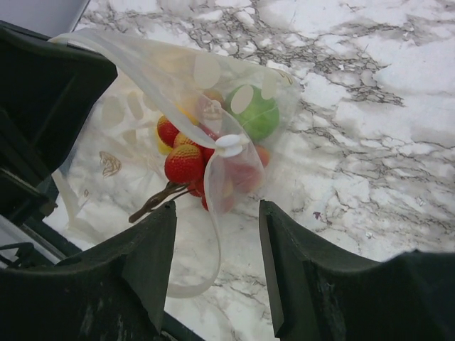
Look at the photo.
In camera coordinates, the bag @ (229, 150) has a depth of 0.180 m.
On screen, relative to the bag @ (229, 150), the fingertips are lower.
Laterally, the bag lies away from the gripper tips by 0.006 m right.
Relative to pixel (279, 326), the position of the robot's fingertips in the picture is higher.
